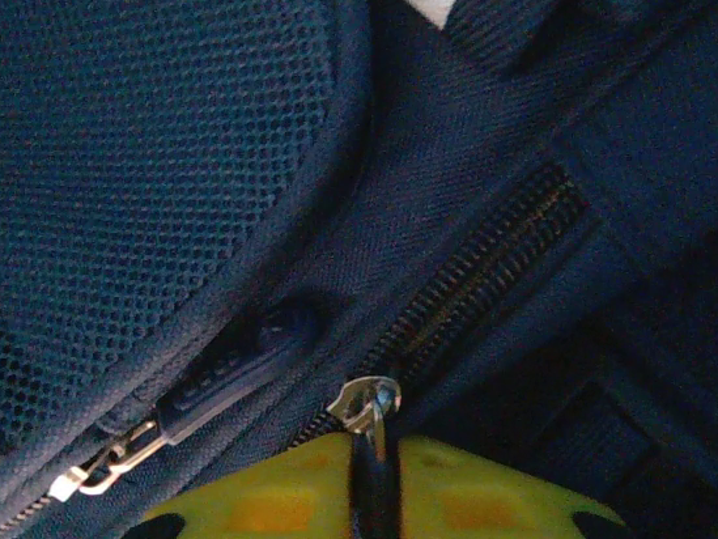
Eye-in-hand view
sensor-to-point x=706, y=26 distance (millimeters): 64
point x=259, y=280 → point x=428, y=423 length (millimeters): 37
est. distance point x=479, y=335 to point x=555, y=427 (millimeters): 20
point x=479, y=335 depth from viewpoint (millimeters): 81
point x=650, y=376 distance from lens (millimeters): 77
